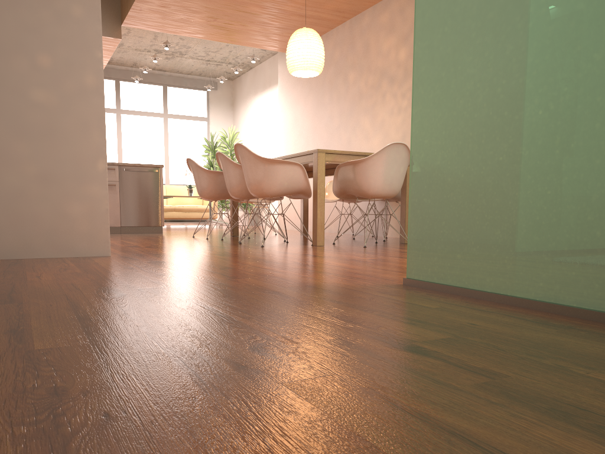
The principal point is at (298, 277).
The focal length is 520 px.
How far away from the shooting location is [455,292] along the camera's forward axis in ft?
6.00

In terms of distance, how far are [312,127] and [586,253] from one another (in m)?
6.78

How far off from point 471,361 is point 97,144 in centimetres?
291

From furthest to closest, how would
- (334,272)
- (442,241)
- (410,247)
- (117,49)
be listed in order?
1. (117,49)
2. (334,272)
3. (410,247)
4. (442,241)

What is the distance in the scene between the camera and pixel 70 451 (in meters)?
0.62

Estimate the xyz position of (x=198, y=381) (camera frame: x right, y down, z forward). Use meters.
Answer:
(-0.17, 0.17, 0.87)

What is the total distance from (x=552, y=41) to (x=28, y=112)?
9.17 ft

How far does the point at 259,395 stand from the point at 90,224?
2799 millimetres

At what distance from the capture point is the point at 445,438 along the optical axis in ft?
2.16

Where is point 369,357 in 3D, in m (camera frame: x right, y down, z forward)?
(0.14, 0.16, 1.03)

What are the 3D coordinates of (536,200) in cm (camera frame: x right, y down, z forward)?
(70, -23, 153)

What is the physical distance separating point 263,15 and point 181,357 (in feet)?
21.9

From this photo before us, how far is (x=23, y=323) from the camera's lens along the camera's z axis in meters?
1.32

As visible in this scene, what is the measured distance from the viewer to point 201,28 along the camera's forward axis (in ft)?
23.5

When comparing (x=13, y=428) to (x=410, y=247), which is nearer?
(x=13, y=428)

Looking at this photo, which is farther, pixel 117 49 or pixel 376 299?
pixel 117 49

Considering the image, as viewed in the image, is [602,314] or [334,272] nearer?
[602,314]

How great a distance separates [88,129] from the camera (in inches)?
126

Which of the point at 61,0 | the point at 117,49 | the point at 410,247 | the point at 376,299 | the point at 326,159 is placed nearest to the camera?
the point at 376,299

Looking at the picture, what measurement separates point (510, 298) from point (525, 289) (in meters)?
0.06

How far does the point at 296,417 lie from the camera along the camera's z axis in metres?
0.72

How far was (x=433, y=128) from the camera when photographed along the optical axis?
6.21ft

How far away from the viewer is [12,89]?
299 cm
